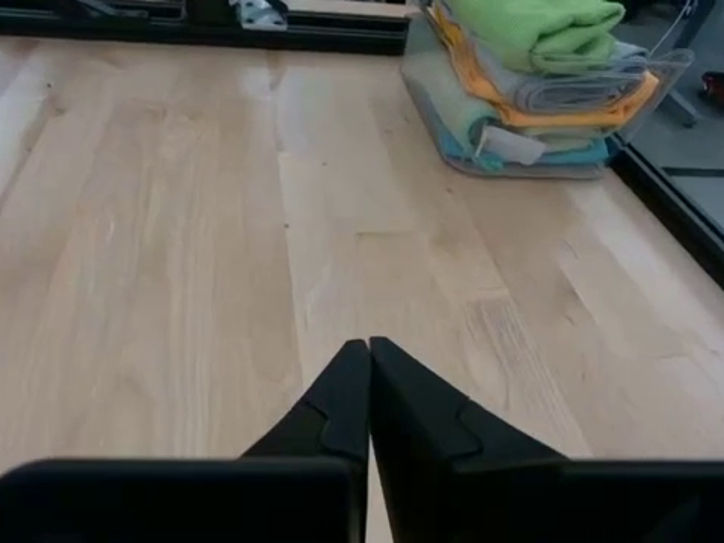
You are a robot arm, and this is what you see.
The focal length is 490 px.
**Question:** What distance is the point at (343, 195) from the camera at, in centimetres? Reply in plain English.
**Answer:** Relative to the camera, the point at (343, 195) sits at a depth of 36.6cm.

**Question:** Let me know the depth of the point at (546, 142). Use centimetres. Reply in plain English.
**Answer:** The point at (546, 142) has a depth from the camera of 40.2cm.

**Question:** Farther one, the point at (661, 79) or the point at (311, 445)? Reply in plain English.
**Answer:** Of the point at (661, 79) and the point at (311, 445), the one with the larger depth is the point at (661, 79).

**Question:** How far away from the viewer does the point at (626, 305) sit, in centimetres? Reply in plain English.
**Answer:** In this image, the depth of the point at (626, 305) is roughly 33.0cm.

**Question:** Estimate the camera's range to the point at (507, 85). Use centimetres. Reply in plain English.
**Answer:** Relative to the camera, the point at (507, 85) sits at a depth of 36.9cm.

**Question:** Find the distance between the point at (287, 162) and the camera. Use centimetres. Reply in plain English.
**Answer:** The point at (287, 162) is at a depth of 38.5cm.

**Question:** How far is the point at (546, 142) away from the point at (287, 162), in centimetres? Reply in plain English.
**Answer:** The vector from the point at (546, 142) to the point at (287, 162) has a length of 20.7cm.

